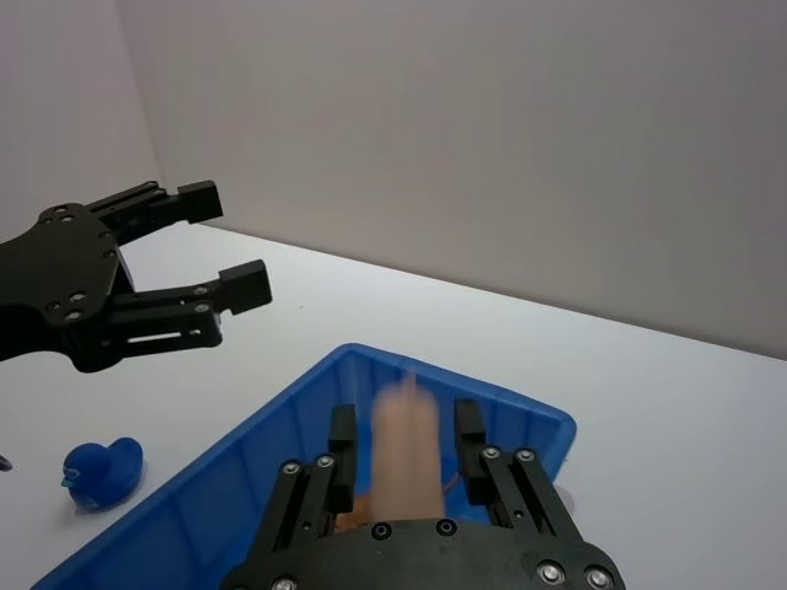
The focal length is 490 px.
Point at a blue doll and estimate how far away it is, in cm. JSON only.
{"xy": [105, 472], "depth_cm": 33.1}
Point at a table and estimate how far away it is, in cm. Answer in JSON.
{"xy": [640, 407], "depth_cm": 39.3}
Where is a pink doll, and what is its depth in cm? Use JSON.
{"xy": [406, 472], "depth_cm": 14.5}
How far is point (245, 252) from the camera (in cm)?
71.6
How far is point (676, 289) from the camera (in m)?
0.469
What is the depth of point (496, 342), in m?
0.486
